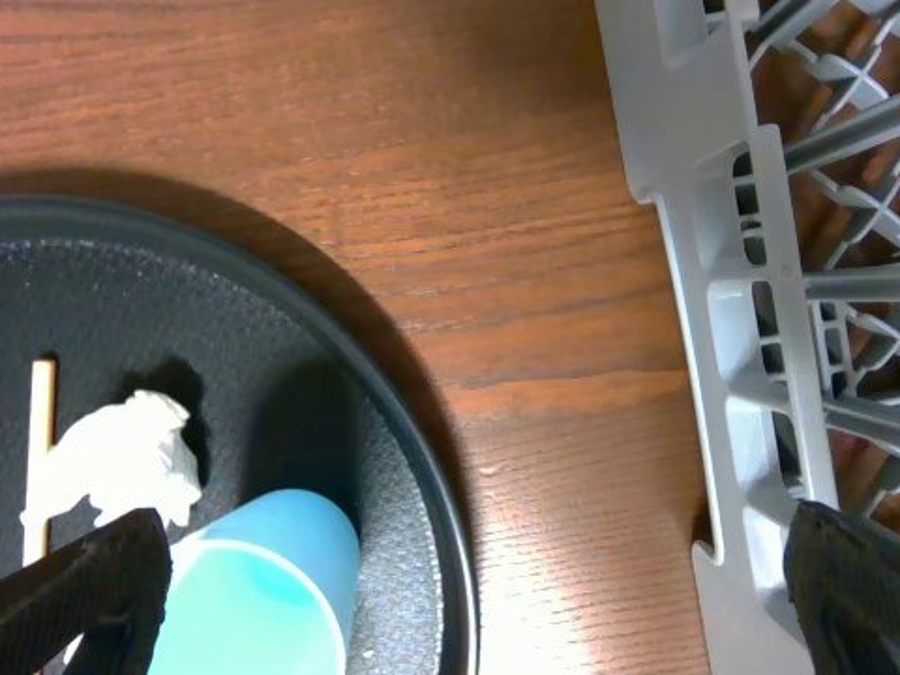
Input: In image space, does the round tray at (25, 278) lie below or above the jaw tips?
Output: above
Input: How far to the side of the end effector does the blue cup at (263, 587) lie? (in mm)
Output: left by 93 mm
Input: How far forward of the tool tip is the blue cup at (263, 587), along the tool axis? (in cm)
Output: roughly 12.1 cm
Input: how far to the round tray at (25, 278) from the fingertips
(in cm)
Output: roughly 26.2 cm
